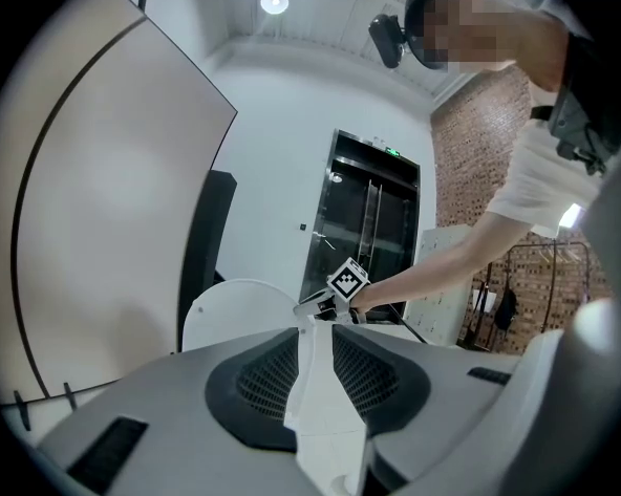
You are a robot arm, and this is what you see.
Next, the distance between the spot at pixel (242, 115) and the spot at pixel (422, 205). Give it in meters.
3.79 m
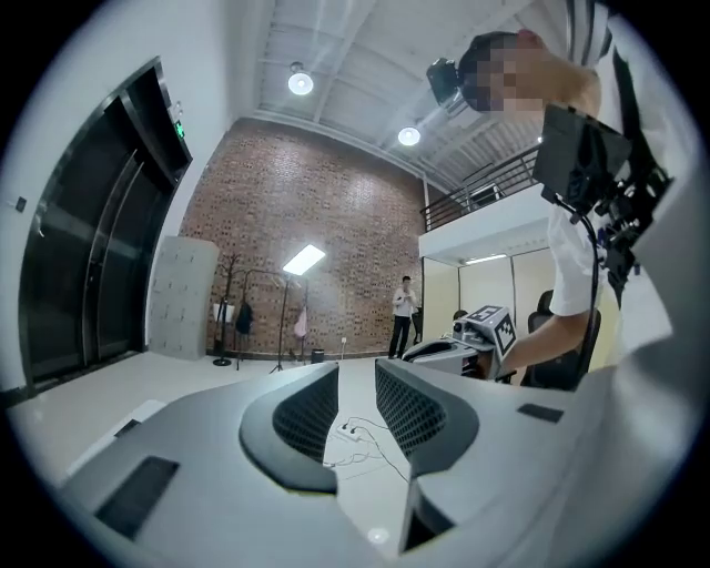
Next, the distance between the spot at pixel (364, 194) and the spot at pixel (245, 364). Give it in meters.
4.29 m
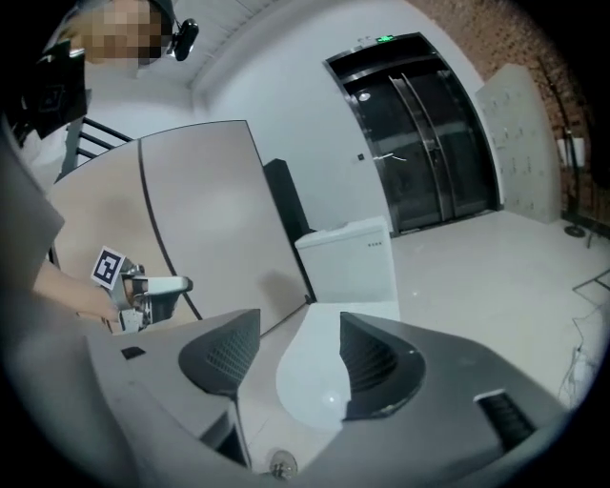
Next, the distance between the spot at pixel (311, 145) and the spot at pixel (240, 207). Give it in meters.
1.87 m
